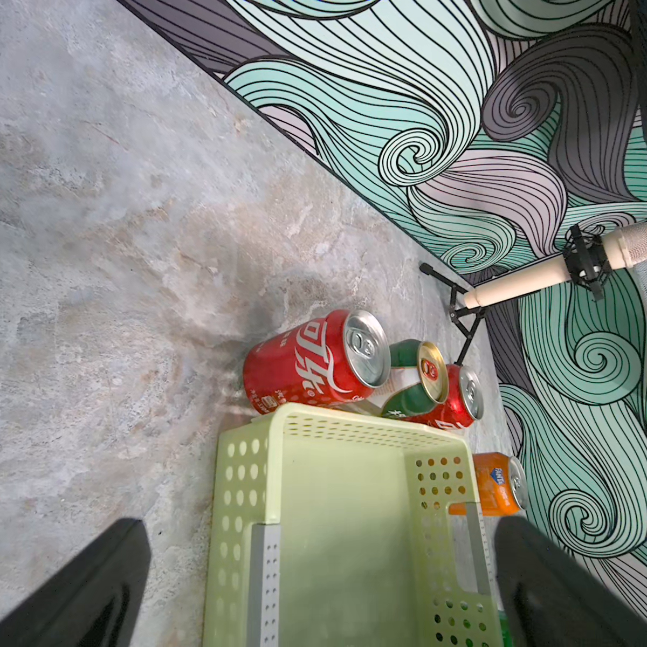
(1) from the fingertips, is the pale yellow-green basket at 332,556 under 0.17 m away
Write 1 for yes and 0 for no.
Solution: 0
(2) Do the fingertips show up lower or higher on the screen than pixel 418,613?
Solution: In the photo, the fingertips appear higher than pixel 418,613.
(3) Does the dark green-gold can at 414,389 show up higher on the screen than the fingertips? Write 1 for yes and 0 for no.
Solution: 1.
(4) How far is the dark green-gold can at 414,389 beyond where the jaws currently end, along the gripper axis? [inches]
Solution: Approximately 7.6 in.
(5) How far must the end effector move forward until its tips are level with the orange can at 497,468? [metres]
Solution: Something like 0.233 m.
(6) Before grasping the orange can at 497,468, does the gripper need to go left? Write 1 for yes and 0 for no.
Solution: 0
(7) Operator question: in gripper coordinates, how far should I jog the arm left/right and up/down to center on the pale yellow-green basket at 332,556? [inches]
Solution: It's 0.4 in right and 9.1 in down in the gripper's frame.
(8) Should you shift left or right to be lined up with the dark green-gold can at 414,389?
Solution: For the dark green-gold can at 414,389, it's right.
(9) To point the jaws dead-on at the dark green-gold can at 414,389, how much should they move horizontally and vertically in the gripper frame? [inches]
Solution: The in-plane displacement from the gripper axis to the dark green-gold can at 414,389 amounts to 3.2 in right and 3.7 in down.
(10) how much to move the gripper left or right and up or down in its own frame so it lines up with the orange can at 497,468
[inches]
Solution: The in-plane displacement from the gripper axis to the orange can at 497,468 amounts to 7.8 in right and 8.8 in down.
